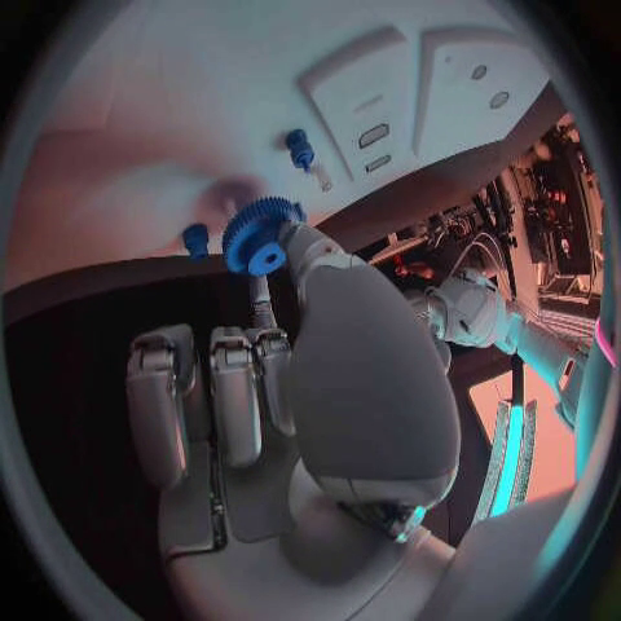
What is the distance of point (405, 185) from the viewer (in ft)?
0.668

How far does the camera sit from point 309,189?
0.153 m

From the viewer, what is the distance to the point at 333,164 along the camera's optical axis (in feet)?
0.419

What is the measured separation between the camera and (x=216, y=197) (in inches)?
4.29

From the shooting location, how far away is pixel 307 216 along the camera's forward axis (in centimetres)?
20.7

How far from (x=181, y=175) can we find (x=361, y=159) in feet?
0.428

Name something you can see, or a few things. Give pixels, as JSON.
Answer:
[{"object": "gear", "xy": [259, 236]}]

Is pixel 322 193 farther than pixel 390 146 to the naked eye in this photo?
Yes

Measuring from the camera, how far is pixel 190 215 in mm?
111

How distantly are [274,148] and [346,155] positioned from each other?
54 mm

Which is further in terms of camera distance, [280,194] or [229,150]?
[280,194]

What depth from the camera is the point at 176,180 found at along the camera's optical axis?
0.249 feet

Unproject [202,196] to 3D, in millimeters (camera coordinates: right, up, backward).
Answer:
(-72, 64, -100)

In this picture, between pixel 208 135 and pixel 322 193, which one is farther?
pixel 322 193

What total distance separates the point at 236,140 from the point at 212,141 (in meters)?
0.013

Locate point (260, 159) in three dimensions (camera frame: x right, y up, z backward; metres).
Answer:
(-0.029, 0.079, -0.096)

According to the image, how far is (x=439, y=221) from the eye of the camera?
95.9 centimetres

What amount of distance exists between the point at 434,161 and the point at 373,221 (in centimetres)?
19.1
